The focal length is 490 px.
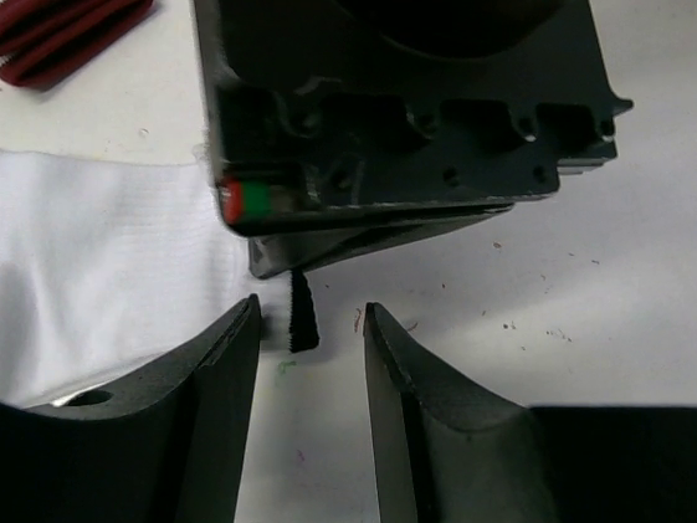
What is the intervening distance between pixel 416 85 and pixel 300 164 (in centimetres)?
2.2

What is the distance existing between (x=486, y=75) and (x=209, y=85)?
0.044 metres

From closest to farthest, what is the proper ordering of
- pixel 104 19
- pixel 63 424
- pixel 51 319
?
pixel 63 424 < pixel 51 319 < pixel 104 19

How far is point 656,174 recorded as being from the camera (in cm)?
20.9

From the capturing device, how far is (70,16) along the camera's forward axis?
0.185m

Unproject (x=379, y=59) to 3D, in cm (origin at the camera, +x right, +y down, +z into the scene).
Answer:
(0.5, -3.0, 7.1)

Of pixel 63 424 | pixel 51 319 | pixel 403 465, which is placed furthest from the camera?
pixel 51 319

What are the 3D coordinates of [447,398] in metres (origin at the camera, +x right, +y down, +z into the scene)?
(0.016, 0.022, 0.078)

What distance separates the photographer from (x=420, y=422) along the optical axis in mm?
64

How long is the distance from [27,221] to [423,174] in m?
0.165

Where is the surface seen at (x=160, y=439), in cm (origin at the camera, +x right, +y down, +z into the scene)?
(-2.5, 2.4, 6.5)

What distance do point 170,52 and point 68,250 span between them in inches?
3.70

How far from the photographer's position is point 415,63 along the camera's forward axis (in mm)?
74

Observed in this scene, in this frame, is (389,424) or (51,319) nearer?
(389,424)

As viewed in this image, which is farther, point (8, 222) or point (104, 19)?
point (104, 19)

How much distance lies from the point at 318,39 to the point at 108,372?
5.65 inches

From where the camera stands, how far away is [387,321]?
4.88 inches

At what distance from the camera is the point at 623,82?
22.2 cm

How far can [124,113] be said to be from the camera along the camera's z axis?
7.61 inches

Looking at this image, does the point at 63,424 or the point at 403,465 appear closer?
the point at 63,424

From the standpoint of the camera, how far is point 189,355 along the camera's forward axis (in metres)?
0.097

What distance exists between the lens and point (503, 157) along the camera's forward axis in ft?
0.279

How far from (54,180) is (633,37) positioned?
26.3cm
